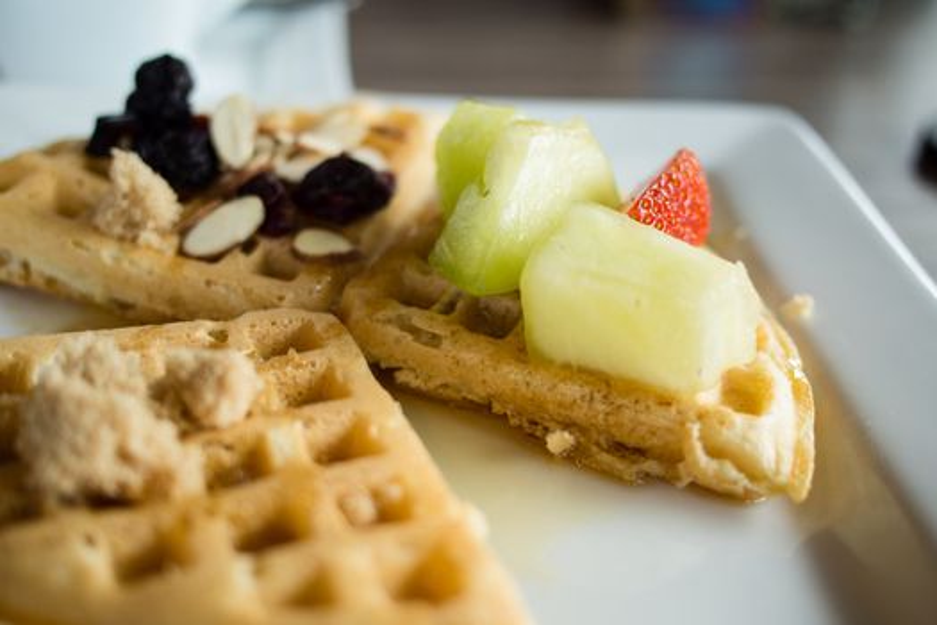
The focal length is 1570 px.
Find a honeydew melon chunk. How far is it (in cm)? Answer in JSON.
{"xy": [636, 304], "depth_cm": 25.8}
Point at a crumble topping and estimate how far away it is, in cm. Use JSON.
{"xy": [100, 431], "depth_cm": 22.8}
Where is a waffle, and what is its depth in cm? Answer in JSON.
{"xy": [584, 402], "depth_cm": 26.7}
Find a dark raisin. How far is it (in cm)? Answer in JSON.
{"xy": [343, 190], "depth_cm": 30.6}
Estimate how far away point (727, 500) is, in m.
0.267
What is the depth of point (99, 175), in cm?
31.9
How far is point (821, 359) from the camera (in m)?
0.297
